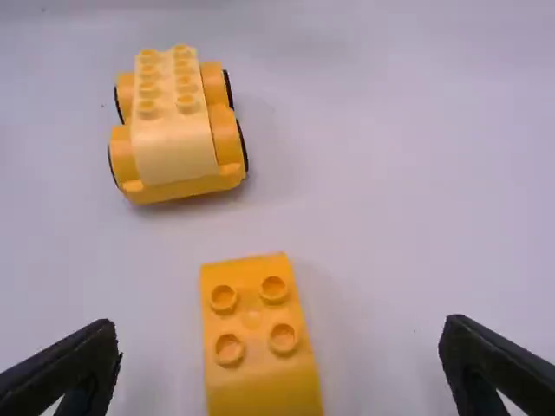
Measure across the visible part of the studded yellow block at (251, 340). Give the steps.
True size: about 3.1 cm
Edge pixels: (204, 346), (307, 333)
Size in pixels = sqrt((307 - 204)^2 + (346 - 333)^2) = 104 px
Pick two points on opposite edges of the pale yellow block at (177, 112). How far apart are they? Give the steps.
True size: about 3.1 cm
Edge pixels: (133, 120), (206, 107)
Size in pixels = sqrt((206 - 133)^2 + (120 - 107)^2) = 74 px
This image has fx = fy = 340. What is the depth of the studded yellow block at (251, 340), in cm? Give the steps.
Depth = focal length * true size / size in pixels = 340 * 3.1 / 104 = 10.1 cm
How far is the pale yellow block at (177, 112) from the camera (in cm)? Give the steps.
Depth = focal length * true size / size in pixels = 340 * 3.1 / 74 = 14.2 cm
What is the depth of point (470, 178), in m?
0.17
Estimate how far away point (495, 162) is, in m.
0.18
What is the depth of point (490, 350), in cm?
7.3
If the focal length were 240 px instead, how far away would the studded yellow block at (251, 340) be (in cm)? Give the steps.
Depth = focal length * true size / size in pixels = 240 * 3.1 / 104 = 7.2 cm
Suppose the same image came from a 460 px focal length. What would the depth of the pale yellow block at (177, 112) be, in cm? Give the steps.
Depth = focal length * true size / size in pixels = 460 * 3.1 / 74 = 19.3 cm
